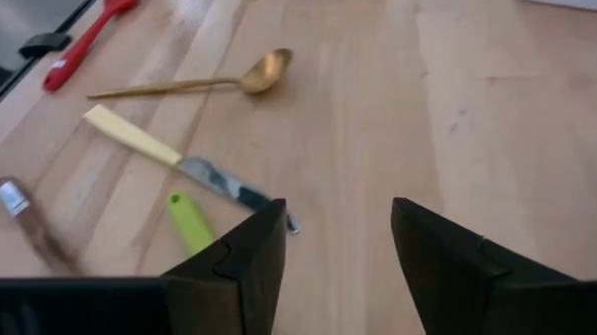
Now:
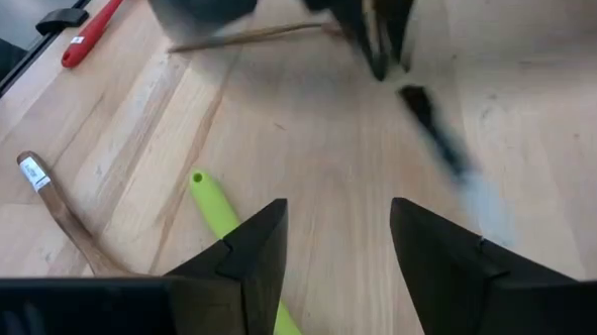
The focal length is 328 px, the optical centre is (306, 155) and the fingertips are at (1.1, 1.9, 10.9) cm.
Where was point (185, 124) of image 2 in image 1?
[164, 146]
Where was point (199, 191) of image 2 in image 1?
[177, 211]
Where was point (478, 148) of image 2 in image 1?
[446, 162]
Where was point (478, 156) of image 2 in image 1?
[446, 170]
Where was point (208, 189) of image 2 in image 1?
[186, 209]
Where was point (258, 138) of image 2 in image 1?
[235, 158]
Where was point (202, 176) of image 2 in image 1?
[180, 197]
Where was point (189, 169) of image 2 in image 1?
[166, 191]
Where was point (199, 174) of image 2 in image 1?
[177, 195]
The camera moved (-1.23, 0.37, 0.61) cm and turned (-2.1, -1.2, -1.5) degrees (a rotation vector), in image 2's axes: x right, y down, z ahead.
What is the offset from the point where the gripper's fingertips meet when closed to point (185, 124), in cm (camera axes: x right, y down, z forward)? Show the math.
In image 1: (164, 146)
Lens distortion: small
Without the rotation = (164, 146) rotated by (2.1, 1.2, 1.5) degrees = (172, 130)
Shift in x = 172 − 185 = -13 px
Pixels from centre = 172 − 306 = -134 px
Depth = (focal length × move right − pixels from centre × move ahead) / shift = (328 × (-1.23) − (-134) × 0.61) / (-13) = (-403.44 − (-81.74)) / (-13) = -321.7 / (-13) = 24.7 cm
Right of the camera = (x − centre x) × depth / focal length = (185 − 306) × 24.7 / 328 = -9.1 cm
Down from the camera = (y − centre y) × depth / focal length = (124 − 155) × 24.7 / 328 = -2.3 cm
From the fingertips = (right, down, depth) − fingertips = (-9.1, -2.3, 24.7) − (1.1, 1.9, 10.9) = (-10.2, -4.2, 13.8) cm
Would the fingertips close on that exact spot? no
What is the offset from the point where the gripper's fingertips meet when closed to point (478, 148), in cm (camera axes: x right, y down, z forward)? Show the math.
In image 1: (446, 162)
Lens distortion: small
Without the rotation = (446, 162) rotated by (2.1, 1.2, 1.5) degrees = (454, 154)
Shift in x = 454 − 478 = -24 px
Pixels from centre = 454 − 306 = 148 px
Depth = (focal length × move right − pixels from centre × move ahead) / shift = (328 × (-1.23) − 148 × 0.61) / (-24) = (-403.44 − 90.28) / (-24) = -493.72 / (-24) = 20.6 cm
Right of the camera = (x − centre x) × depth / focal length = (478 − 306) × 20.6 / 328 = 10.8 cm
Down from the camera = (y − centre y) × depth / focal length = (148 − 155) × 20.6 / 328 = -0.4 cm
From the fingertips = (right, down, depth) − fingertips = (10.8, -0.4, 20.6) − (1.1, 1.9, 10.9) = (9.7, -2.3, 9.7) cm
Would the fingertips close on that exact spot? no
